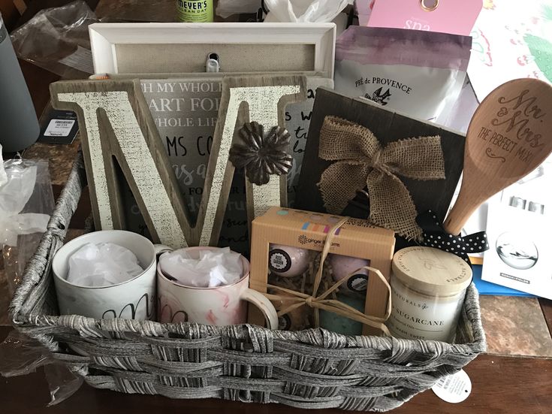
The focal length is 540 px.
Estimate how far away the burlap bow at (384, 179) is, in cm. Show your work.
Endpoints: (318, 154), (445, 178)
True size ≈ 15.2 cm
Size in the image = sqrt((445 - 318)^2 + (178 - 154)^2) = 129 px
Distance = focal length * true size / size in the image = 540 * 15.2 / 129 = 63.6 cm
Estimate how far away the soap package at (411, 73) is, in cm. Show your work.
Endpoints: (334, 62), (465, 79)
True size ≈ 17.6 cm
Size in the image = sqrt((465 - 334)^2 + (79 - 62)^2) = 132 px
Distance = focal length * true size / size in the image = 540 * 17.6 / 132 = 72.0 cm
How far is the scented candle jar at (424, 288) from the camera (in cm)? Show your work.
Endpoints: (428, 246), (428, 340)
True size ≈ 9.8 cm
Size in the image = 340 - 246 = 94 px
Distance = focal length * true size / size in the image = 540 * 9.8 / 94 = 56.3 cm
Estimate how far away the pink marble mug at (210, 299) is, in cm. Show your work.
Endpoints: (157, 301), (275, 308)
True size ≈ 13.0 cm
Size in the image = sqrt((275 - 157)^2 + (308 - 301)^2) = 118 px
Distance = focal length * true size / size in the image = 540 * 13.0 / 118 = 59.5 cm
